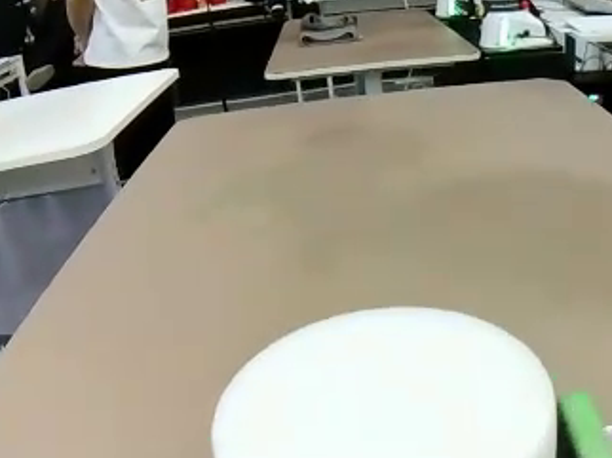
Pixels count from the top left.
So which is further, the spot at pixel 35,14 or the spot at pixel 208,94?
the spot at pixel 208,94
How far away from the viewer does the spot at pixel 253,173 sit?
~0.75 m
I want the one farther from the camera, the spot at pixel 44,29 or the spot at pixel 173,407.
the spot at pixel 44,29
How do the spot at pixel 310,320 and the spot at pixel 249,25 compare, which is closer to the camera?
the spot at pixel 310,320
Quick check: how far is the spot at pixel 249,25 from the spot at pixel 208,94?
~0.59 m
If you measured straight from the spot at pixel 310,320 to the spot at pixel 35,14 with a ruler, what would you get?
~4.46 m
